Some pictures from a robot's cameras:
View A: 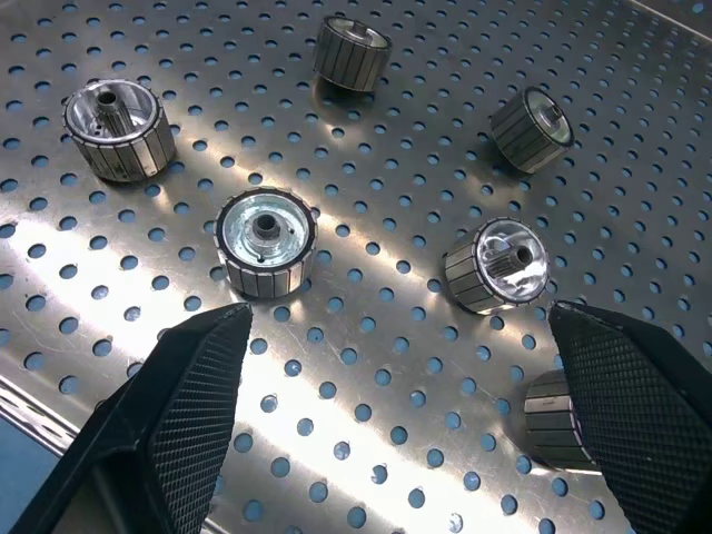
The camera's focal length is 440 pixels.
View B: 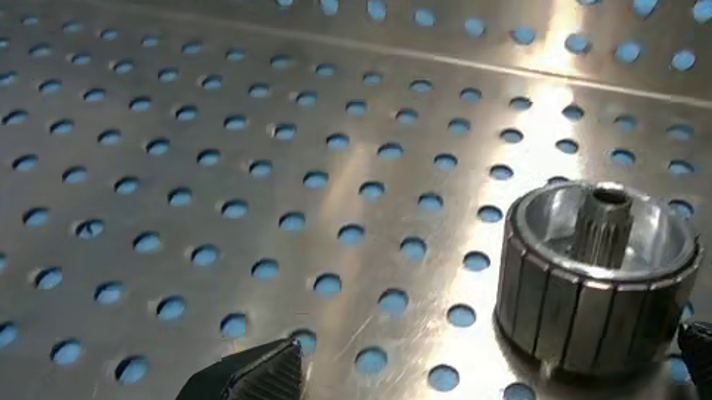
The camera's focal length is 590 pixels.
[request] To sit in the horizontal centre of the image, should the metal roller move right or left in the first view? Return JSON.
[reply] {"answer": "right"}
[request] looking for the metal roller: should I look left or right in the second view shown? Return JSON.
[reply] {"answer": "right"}
